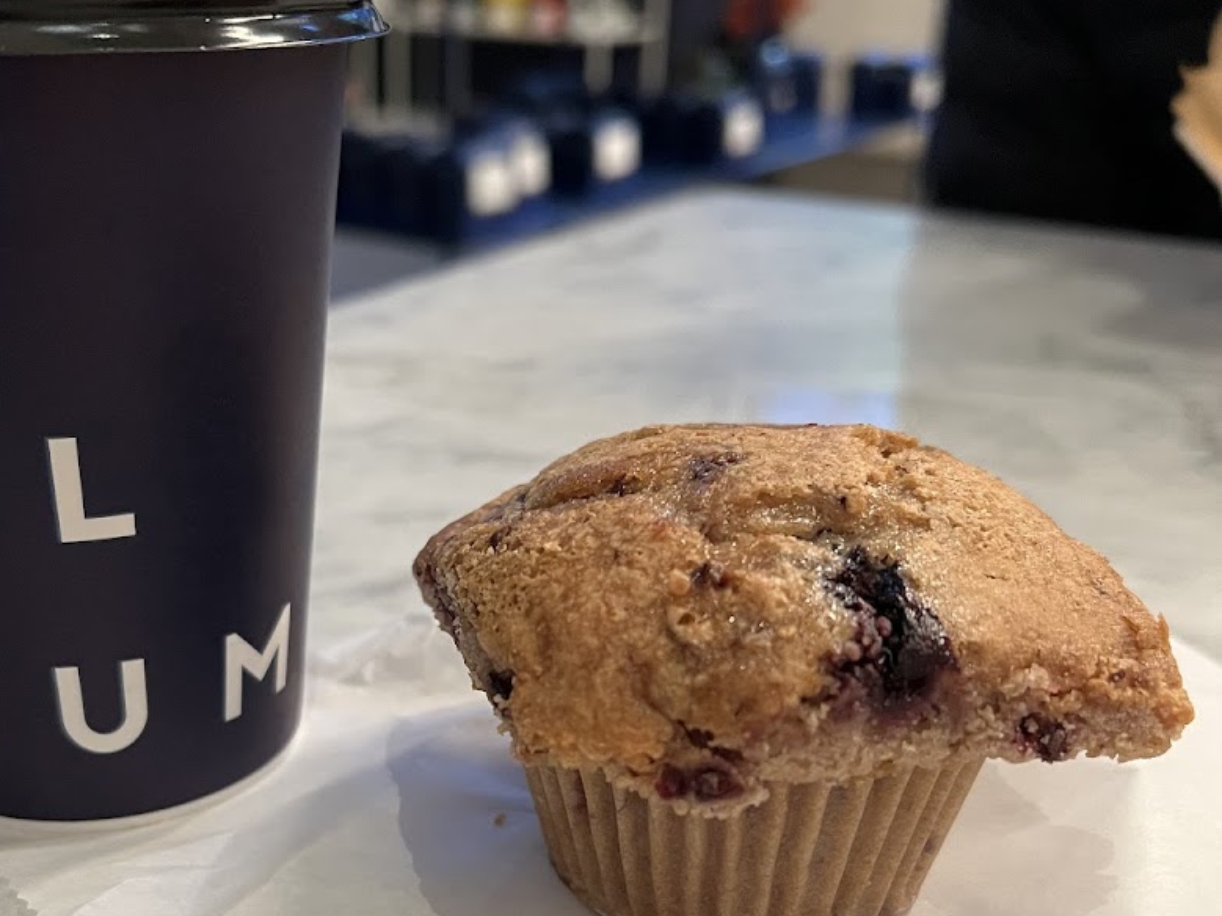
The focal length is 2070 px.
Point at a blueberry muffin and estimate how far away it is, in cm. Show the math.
Position in the image: (781, 667)
Opposite edges: (471, 667), (1172, 667)
Size in the image = 1172 - 471 = 701 px
True size ≈ 10.0 cm
Distance from the camera = focal length * true size / size in the image = 2070 * 10.0 / 701 = 29.5 cm
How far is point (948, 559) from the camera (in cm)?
29.7
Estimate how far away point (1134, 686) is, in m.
0.29
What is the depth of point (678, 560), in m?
0.30
